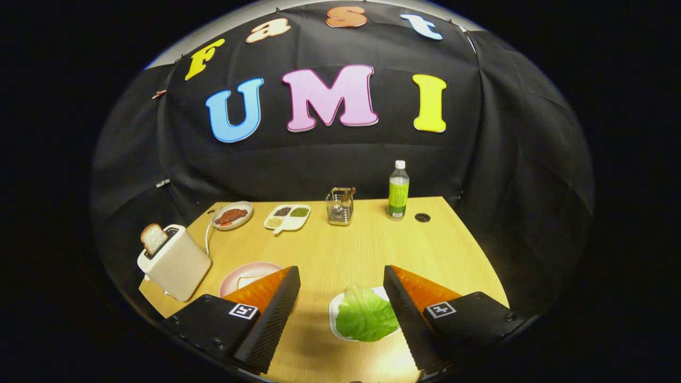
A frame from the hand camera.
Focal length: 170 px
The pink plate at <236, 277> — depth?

33.7 centimeters

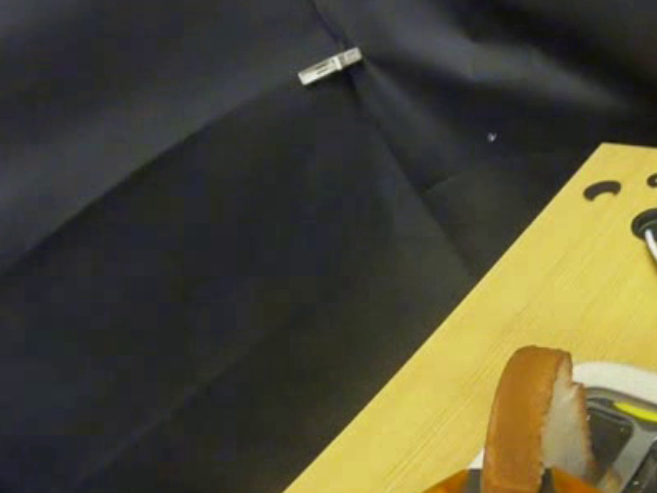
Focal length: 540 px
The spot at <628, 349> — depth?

39.1 centimeters

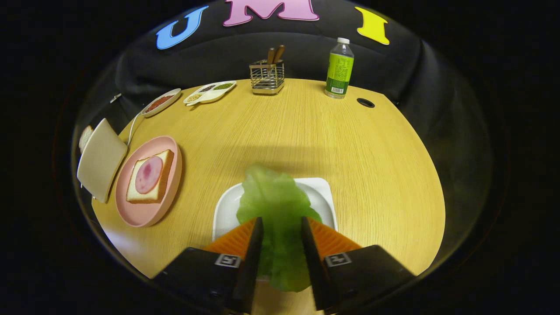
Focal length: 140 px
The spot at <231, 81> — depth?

41.9 centimeters

